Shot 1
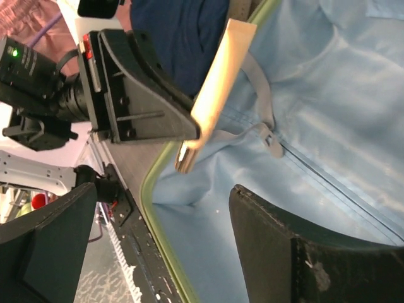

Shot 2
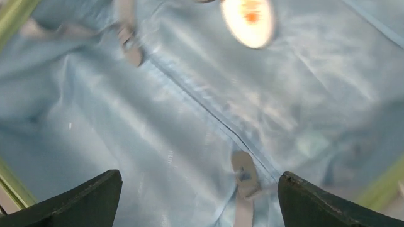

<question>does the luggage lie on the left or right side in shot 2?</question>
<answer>left</answer>
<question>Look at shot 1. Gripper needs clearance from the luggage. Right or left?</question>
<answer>left</answer>
